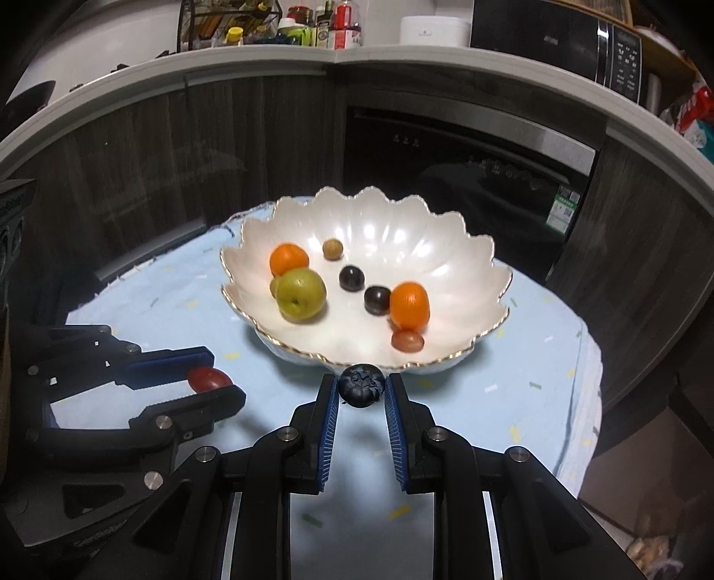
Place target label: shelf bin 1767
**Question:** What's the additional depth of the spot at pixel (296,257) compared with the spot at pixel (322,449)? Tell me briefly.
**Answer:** Estimated 8.1 inches.

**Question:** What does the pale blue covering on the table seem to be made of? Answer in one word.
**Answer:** Fabric

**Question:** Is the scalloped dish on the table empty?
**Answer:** No, there are several fruit-like items in it.

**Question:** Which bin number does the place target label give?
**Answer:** The label gives shelf bin 1767.

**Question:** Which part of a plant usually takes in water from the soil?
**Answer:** The roots

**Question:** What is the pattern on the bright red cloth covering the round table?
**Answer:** The cloth is not red; it is pale blue with small scattered coloured flecks.

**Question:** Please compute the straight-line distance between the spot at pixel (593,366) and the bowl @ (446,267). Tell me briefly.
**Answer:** 8.7 inches

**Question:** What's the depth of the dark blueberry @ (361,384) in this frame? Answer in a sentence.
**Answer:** The depth is 4.6 inches.

